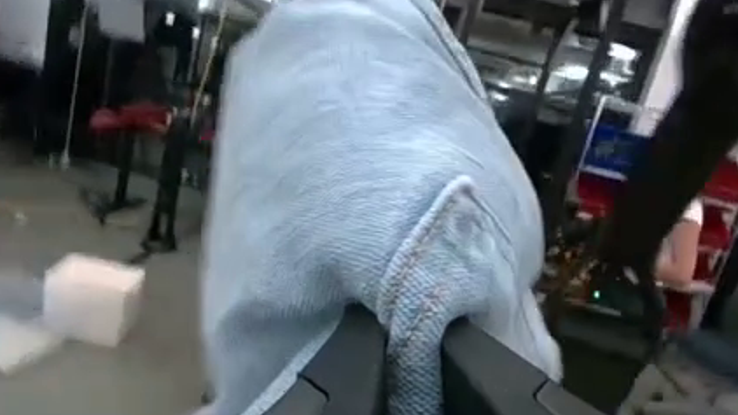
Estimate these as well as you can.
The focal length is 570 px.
What depth does the camera see the light blue jeans seen at column 359, row 195 at? In inches, please. Format: JSON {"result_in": 4.0}
What depth does the camera see point column 462, row 328 at? In inches, please. Format: JSON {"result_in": 3.6}
What depth does the camera see point column 471, row 212 at? In inches, please. Format: JSON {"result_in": 3.9}
What depth does the camera see point column 278, row 338 at? In inches, please. Format: JSON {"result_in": 4.1}
What depth does the camera see point column 161, row 331 at? In inches, please. Format: JSON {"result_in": 108.9}
What depth does the camera see point column 345, row 307 at? In inches, please. Format: JSON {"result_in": 3.8}
In this picture, how far from the camera is point column 319, row 188? In inches, please. Format: JSON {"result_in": 4.2}
Tell me the distance from the viewpoint to point column 375, row 267. In inches, please. Format: JSON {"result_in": 3.6}
